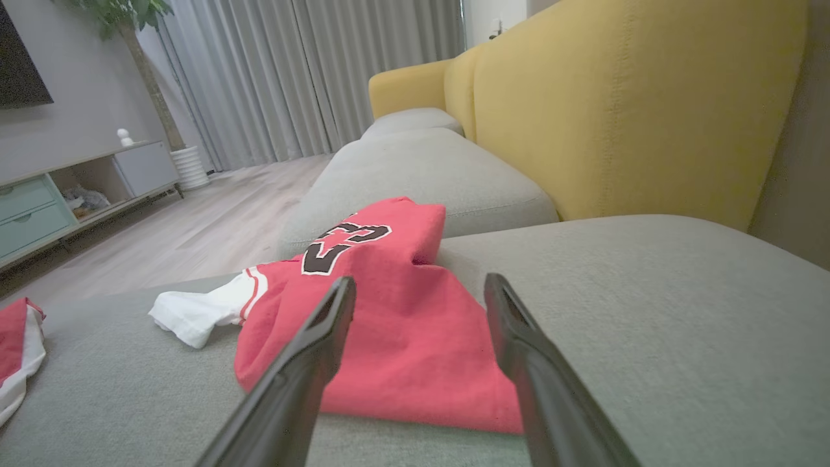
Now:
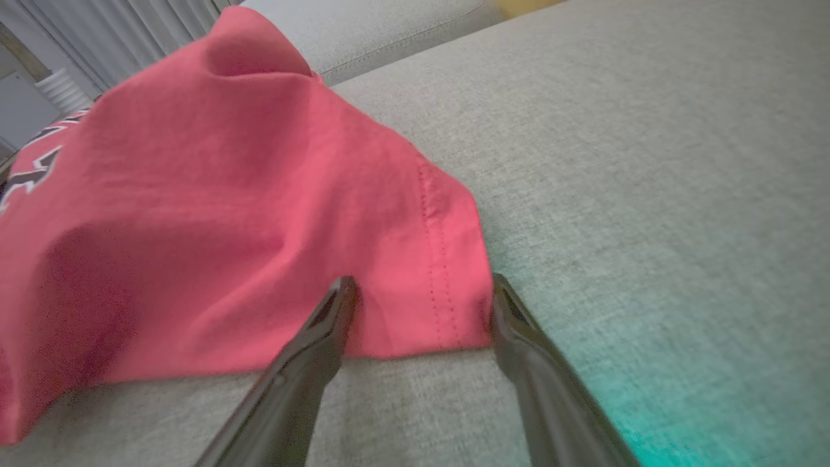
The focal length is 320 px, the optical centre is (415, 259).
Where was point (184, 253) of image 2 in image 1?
[360, 351]
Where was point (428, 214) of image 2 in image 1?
[495, 363]
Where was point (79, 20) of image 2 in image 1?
[221, 116]
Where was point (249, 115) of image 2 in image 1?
[410, 287]
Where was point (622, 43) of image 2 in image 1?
[626, 273]
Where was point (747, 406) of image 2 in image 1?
out of view
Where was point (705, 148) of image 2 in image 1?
[658, 360]
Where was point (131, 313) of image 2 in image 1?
hidden
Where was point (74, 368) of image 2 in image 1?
hidden
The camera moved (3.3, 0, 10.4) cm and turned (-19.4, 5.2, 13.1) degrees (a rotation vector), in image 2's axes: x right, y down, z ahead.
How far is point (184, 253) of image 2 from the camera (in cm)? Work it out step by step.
Match in image 1: (360, 351)
Lens distortion: small
Without the rotation = (360, 351) rotated by (19.4, -5.2, -13.1) degrees = (342, 255)
Parallax in x = 342 - 184 = 158 px
Pixels from centre = 342 - 415 = -73 px
Depth = (focal length * move right - pixels from centre * move ahead) / parallax = (320 * 3.3 - (-73) * 10.4) / 158 = (1056 - (-759.2)) / 158 = 1815.2 / 158 = 11.5 cm
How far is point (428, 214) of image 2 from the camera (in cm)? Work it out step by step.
Match in image 1: (495, 363)
Lens distortion: small
Without the rotation = (495, 363) rotated by (19.4, -5.2, -13.1) degrees = (470, 235)
Parallax in x = 470 - 428 = 42 px
Pixels from centre = 470 - 415 = 55 px
Depth = (focal length * move right - pixels from centre * move ahead) / parallax = (320 * 3.3 - 55 * 10.4) / 42 = (1056 - 572) / 42 = 484 / 42 = 11.5 cm
